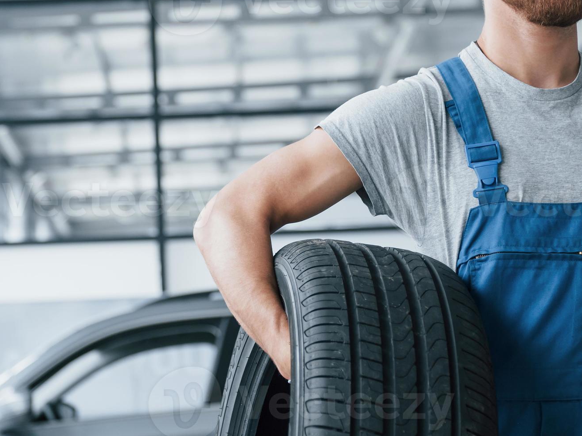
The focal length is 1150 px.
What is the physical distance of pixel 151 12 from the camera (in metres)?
8.45

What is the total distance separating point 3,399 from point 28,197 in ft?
13.3

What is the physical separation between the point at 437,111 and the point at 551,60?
0.21m

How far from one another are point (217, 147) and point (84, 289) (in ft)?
4.61

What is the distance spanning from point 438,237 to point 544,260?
0.17 meters

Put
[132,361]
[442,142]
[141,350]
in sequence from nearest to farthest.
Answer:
1. [442,142]
2. [141,350]
3. [132,361]

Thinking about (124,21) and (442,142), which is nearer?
(442,142)

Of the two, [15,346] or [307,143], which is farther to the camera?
[15,346]

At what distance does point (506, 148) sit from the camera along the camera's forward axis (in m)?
1.80

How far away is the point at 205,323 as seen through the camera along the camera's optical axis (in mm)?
4405

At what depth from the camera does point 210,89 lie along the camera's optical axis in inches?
332

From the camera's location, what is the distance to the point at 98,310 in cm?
810

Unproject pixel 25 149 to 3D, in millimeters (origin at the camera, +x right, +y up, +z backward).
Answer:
(-1917, 498, -8249)

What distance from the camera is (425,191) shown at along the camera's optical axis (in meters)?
1.83

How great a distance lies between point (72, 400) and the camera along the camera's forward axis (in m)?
7.11

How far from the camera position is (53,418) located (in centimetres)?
443

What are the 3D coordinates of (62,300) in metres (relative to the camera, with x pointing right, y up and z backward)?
(-1.62, -0.59, -8.09)

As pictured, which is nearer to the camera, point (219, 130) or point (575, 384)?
point (575, 384)

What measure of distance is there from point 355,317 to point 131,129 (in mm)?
6865

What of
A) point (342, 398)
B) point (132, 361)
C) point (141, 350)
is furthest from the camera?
point (132, 361)

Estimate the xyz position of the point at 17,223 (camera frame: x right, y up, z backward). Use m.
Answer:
(-1.95, -0.04, -8.15)

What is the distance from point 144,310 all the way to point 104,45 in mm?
4380

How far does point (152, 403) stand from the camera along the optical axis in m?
7.09
